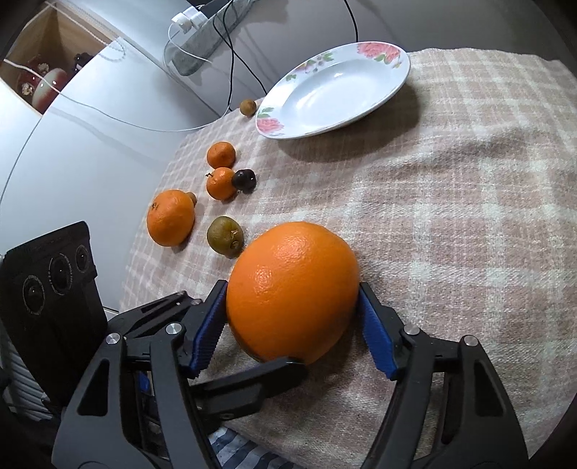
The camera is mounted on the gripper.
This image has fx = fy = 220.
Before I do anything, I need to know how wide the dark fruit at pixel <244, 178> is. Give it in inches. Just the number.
1.0

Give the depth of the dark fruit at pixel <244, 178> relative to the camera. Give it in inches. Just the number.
8.7

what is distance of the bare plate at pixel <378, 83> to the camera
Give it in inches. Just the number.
6.9

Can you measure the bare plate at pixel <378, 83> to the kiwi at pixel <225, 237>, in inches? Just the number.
8.2

